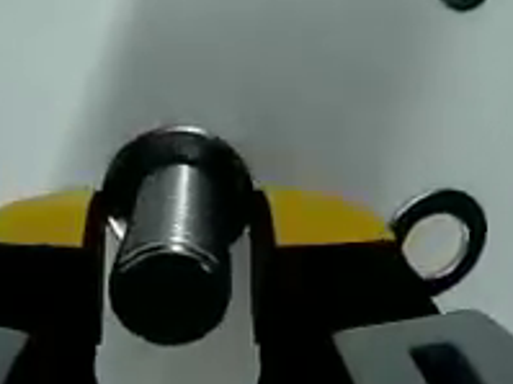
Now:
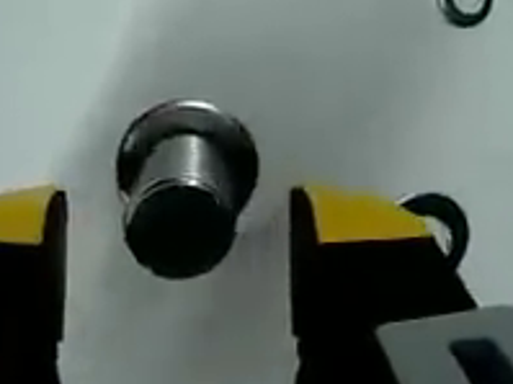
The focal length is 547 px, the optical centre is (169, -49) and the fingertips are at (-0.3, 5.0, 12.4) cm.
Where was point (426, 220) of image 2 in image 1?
[440, 218]
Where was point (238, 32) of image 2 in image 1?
[220, 37]
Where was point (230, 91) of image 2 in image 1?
[218, 100]
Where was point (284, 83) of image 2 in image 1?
[275, 83]
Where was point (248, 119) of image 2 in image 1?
[238, 139]
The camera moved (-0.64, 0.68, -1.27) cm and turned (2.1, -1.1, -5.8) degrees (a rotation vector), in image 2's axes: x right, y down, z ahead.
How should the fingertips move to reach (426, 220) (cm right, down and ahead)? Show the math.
Match in image 1: (440, 218)
Lens distortion: too large to triangulate
Depth ≈ 14.0 cm
Right of the camera ≈ 7.9 cm
Down from the camera ≈ 8.3 cm
Offset = (right, down, depth) - fingertips = (7.9, 8.3, 14.0) - (-0.3, 5.0, 12.4) = (8.2, 3.3, 1.6) cm
Between the fingers? no
